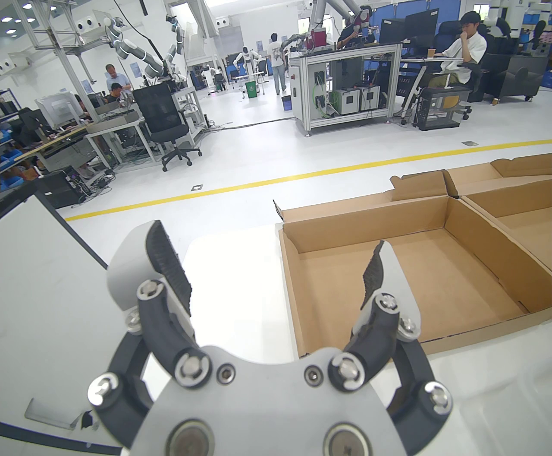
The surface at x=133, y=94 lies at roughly 254.2 centimetres from the camera.
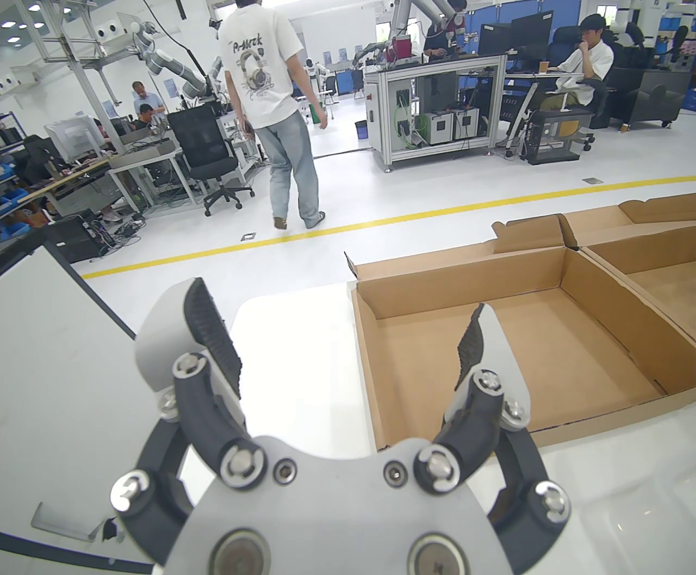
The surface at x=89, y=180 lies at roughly 286.2 centimetres from the camera.
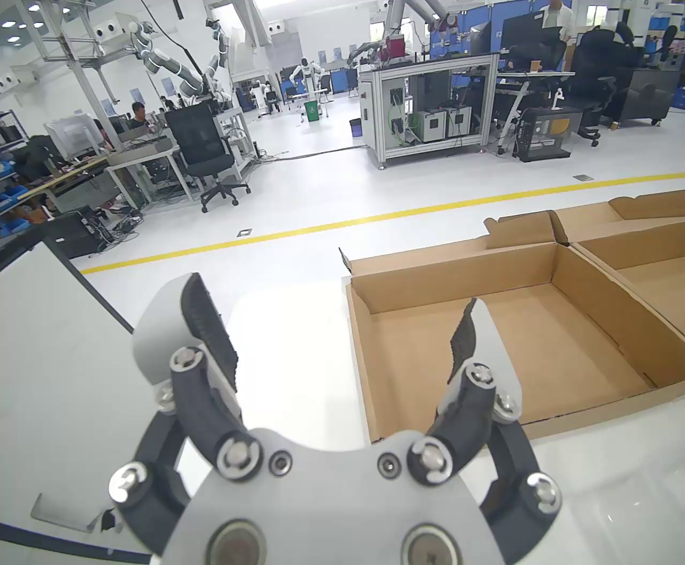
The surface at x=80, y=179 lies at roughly 277.0 centimetres from the camera.
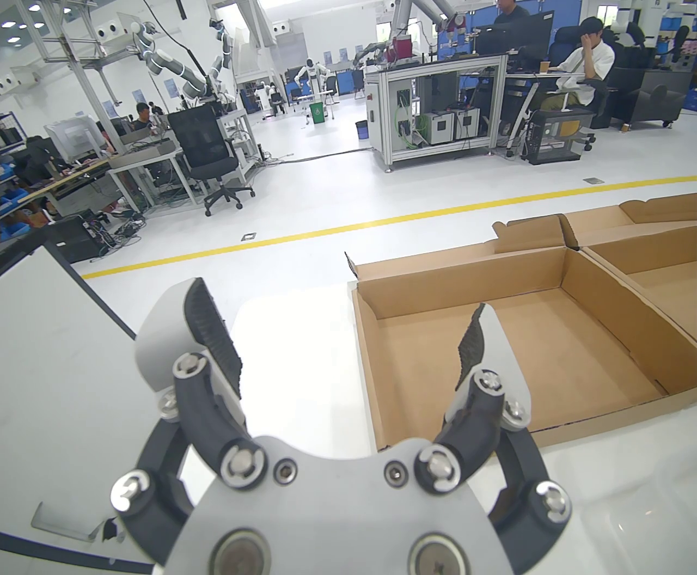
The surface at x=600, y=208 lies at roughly 56.6 centimetres from the camera.
